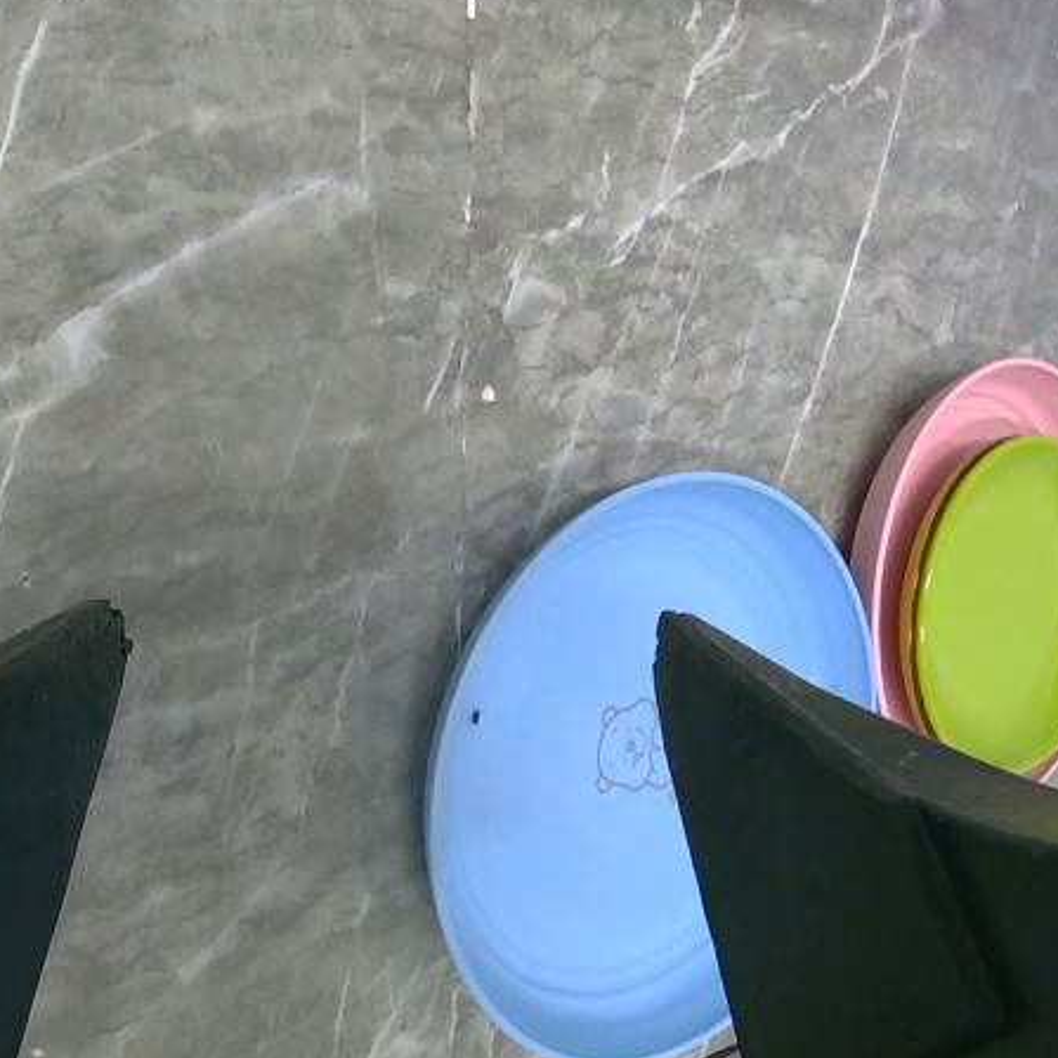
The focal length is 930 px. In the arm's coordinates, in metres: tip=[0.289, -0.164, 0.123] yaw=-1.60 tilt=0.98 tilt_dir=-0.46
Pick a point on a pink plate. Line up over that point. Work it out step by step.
Pink plate: at (1002, 400)
Spot straight below the gripper: (184, 573)
Gap right in the image ≈ 0.352 m
Gap up in the image ≈ 0.064 m
Image right, in the arm's axes = (cos(yaw), sin(yaw)) = (cos(-1.60), sin(-1.60)) = (-0.029, -1.000)
Image up, in the arm's axes = (-sin(yaw), cos(yaw)) = (1.000, -0.029)
Move = gap right × image right + gap up × image up = 0.352 × (-0.029, -1.000) + 0.064 × (1.000, -0.029) = (0.054, -0.354) m
Goal = tip + move = (0.289, -0.164) + (0.054, -0.354) = (0.343, -0.518) m
Length of the move = √(0.054² + (-0.354)²) = 0.358 m
Lined up already (within 0.02 m)? 0.358 ≥ 0.02, so no
